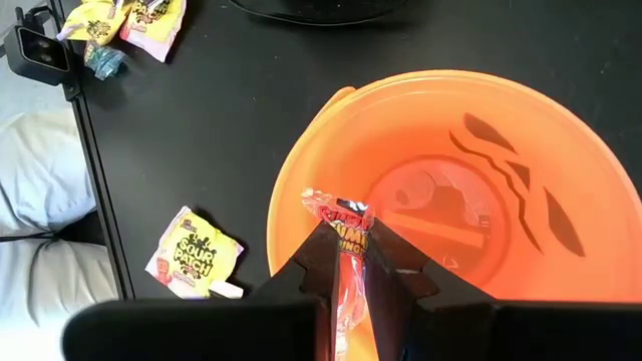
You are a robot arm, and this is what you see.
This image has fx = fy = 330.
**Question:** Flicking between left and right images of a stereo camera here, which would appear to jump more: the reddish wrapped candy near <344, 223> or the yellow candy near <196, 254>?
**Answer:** The reddish wrapped candy

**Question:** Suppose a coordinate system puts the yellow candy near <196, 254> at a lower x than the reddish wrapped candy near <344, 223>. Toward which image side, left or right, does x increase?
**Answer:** Right

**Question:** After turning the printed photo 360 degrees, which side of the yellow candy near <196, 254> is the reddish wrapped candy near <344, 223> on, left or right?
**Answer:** Right

